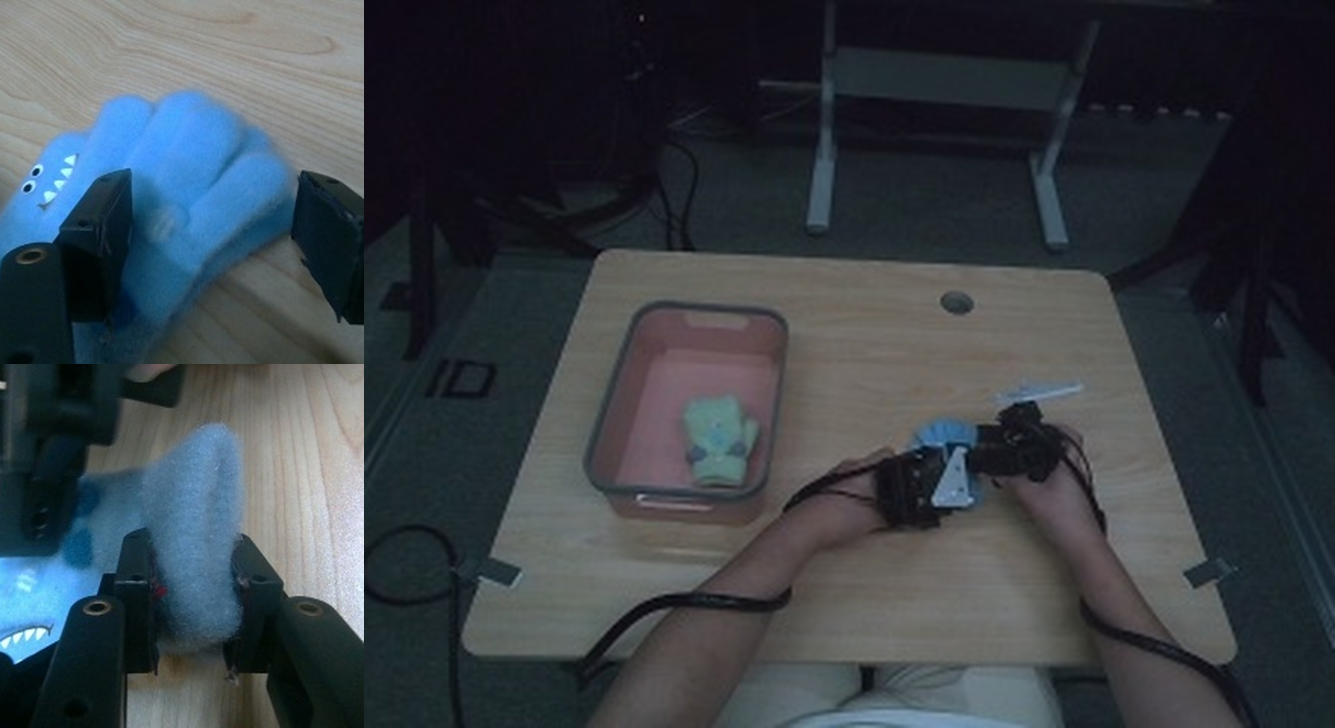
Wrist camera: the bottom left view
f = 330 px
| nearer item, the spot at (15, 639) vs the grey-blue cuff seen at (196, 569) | The grey-blue cuff seen at (196, 569). |
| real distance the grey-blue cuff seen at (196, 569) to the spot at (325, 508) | 59 millimeters. |
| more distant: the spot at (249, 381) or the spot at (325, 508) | The spot at (249, 381). |
